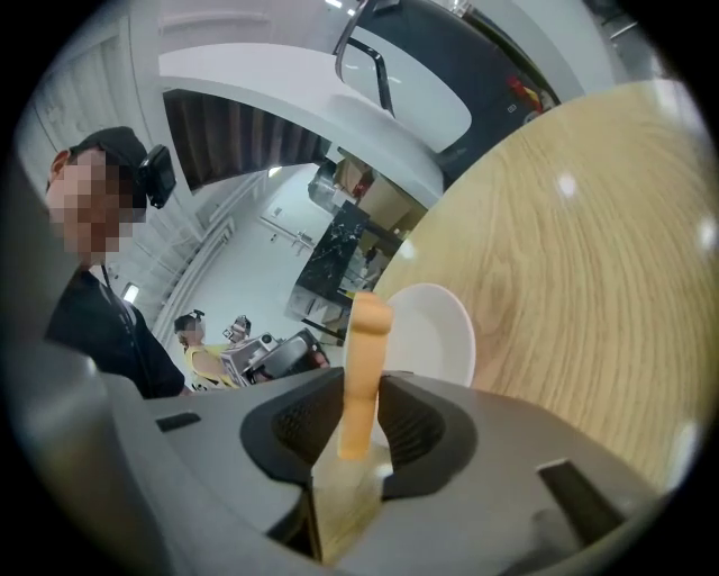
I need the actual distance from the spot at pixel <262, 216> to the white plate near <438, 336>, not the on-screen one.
4.01 m
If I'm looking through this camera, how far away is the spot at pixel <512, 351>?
0.08 m
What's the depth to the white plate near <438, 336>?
0.13 m
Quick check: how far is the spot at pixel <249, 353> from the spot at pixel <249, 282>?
3.24 m
